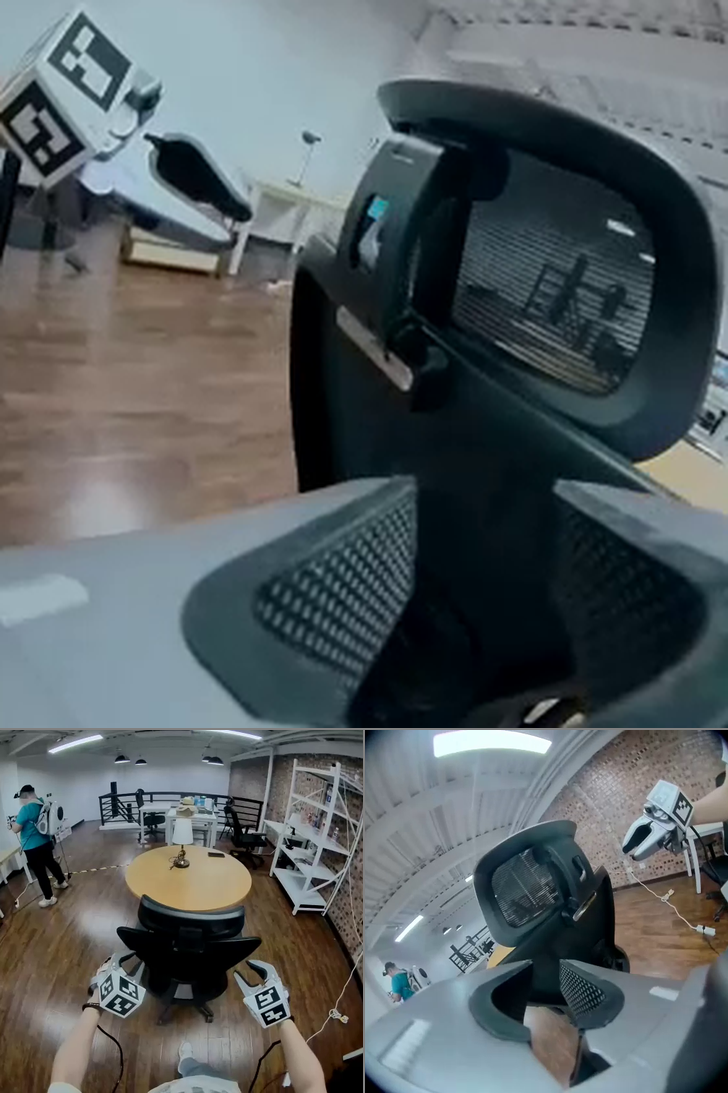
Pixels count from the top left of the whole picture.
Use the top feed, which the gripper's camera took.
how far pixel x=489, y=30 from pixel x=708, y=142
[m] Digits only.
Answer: 2.69
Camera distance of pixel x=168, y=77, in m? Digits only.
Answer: 2.70
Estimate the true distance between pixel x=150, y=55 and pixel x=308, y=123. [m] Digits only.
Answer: 1.53
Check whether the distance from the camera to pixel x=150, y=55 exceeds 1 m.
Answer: yep
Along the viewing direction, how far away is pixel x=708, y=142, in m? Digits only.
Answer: 2.64
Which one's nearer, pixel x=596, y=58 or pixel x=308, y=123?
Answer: pixel x=596, y=58
